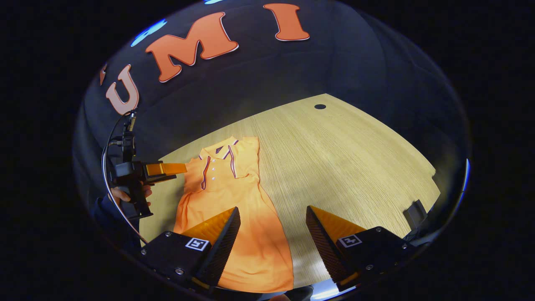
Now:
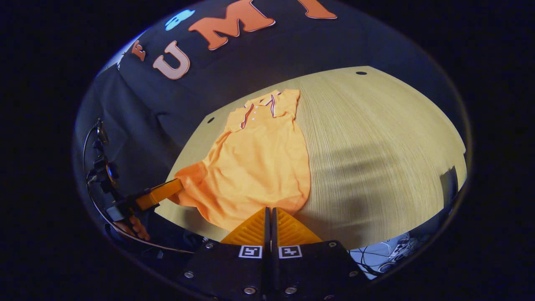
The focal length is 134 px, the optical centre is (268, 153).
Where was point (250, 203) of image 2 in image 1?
[244, 271]
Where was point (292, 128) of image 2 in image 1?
[260, 195]
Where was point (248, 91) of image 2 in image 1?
[201, 132]
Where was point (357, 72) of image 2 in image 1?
[316, 106]
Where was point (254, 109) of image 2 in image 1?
[212, 163]
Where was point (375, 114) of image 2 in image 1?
[342, 169]
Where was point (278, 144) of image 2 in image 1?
[250, 216]
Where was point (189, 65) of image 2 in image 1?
[138, 100]
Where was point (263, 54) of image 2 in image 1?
[217, 91]
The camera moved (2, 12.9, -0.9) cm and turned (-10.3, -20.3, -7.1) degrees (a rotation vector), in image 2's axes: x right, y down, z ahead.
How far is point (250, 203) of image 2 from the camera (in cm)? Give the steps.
Match in image 1: (244, 271)
Lens distortion: too large to triangulate
Depth by eye ~ 22.3 cm
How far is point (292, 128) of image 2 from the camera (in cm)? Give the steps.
Match in image 1: (260, 195)
Lens distortion: too large to triangulate
Depth by eye ~ 31.1 cm
